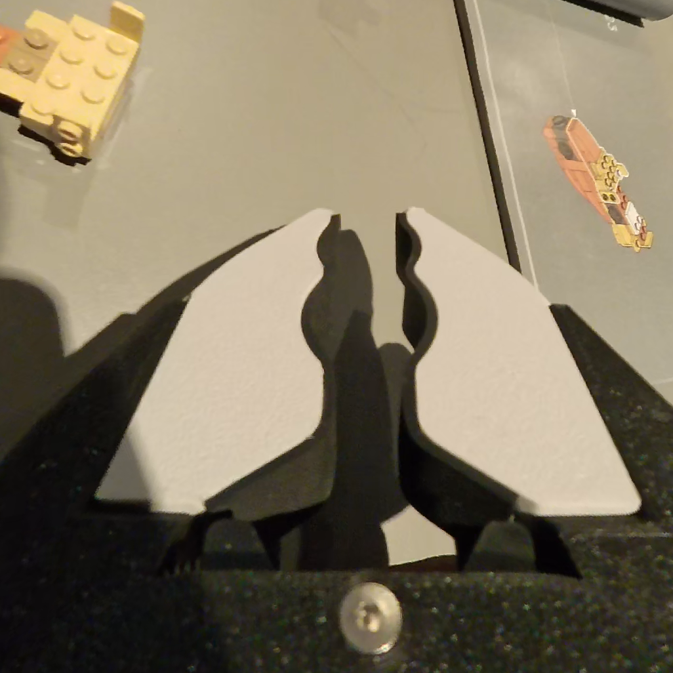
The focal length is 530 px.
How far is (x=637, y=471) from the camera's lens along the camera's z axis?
0.07 meters

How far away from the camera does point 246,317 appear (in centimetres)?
9.2

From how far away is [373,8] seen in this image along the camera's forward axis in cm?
18.4

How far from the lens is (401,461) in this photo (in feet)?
0.29

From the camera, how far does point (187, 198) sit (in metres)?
0.15

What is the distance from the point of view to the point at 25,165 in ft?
0.43

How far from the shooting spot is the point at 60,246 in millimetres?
132

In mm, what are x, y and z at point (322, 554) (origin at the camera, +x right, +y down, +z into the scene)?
(-3, 54, 147)

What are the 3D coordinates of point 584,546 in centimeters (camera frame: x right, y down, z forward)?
(2.8, 2.3, 6.2)

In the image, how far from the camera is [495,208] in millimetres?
193

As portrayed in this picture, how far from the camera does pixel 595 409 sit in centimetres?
7.6

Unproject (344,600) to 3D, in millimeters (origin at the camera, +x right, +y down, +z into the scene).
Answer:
(1, 25, 56)
